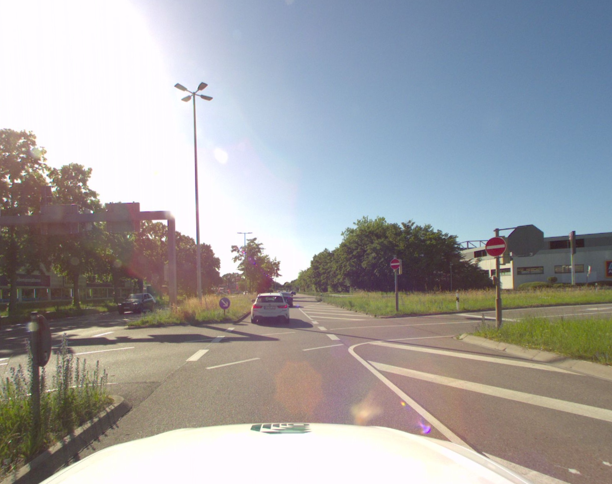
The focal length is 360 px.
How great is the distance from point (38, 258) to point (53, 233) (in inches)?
523

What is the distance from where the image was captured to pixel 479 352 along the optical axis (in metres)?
8.60

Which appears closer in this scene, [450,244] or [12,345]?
[12,345]

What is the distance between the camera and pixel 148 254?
5990cm

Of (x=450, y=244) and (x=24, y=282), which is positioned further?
(x=450, y=244)

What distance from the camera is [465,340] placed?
10.8 meters

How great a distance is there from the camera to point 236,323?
53.9 feet

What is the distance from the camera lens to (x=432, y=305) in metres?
20.9

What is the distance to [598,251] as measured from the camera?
55531mm

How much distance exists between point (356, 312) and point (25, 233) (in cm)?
2754

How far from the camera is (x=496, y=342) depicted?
962 centimetres

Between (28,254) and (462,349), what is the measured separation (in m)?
32.6

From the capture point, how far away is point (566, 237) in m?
57.2

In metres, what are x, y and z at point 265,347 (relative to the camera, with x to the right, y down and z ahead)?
(-1.11, 2.80, 9.37)

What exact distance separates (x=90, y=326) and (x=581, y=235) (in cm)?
6448

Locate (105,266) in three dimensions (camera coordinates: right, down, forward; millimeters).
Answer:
(-27380, 3273, 46511)

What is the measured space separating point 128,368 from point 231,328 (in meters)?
7.57

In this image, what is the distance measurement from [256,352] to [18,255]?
96.7ft

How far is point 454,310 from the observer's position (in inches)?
835

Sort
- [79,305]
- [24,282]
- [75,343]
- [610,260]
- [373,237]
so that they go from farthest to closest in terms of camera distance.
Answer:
1. [373,237]
2. [610,260]
3. [24,282]
4. [79,305]
5. [75,343]

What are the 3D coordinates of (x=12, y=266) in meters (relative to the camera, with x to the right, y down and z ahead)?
(-25.42, 2.01, 28.95)

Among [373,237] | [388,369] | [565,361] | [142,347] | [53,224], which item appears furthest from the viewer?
[373,237]
